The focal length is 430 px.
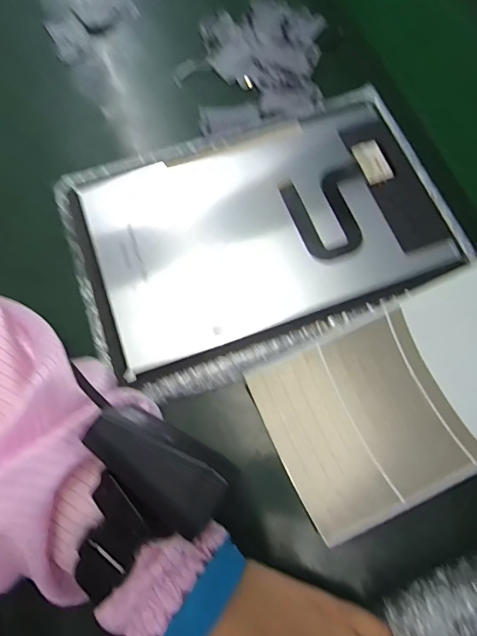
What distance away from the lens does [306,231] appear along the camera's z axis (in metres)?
0.302

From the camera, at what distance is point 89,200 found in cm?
31.4

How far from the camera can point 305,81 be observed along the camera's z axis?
0.359m

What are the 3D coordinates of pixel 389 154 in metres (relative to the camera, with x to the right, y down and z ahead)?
(0.117, -0.126, 0.326)

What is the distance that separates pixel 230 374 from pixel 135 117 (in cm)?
23.9

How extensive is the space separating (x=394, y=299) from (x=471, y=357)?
0.126 m

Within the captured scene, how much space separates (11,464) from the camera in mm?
179

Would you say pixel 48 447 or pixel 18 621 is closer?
pixel 48 447

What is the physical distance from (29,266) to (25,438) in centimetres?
17.9

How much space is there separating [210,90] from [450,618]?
0.394 metres

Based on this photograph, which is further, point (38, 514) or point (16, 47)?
point (16, 47)

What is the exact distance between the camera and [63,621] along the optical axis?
0.247 meters

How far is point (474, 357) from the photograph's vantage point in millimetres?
353

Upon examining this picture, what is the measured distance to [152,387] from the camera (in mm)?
273

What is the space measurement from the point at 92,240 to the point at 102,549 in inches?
7.74

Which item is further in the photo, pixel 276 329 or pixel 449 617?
pixel 276 329

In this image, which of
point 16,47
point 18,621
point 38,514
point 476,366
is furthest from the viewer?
point 16,47

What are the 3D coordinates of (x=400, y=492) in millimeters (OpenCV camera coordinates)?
(95, 102, 249)

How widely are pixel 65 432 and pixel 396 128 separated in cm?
32.0

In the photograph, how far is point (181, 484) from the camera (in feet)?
0.620

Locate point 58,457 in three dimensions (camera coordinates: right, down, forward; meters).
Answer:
(-0.078, 0.061, 0.187)

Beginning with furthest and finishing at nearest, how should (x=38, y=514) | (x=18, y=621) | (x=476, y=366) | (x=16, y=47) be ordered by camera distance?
(x=16, y=47) > (x=476, y=366) > (x=18, y=621) > (x=38, y=514)

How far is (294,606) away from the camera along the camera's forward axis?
211mm
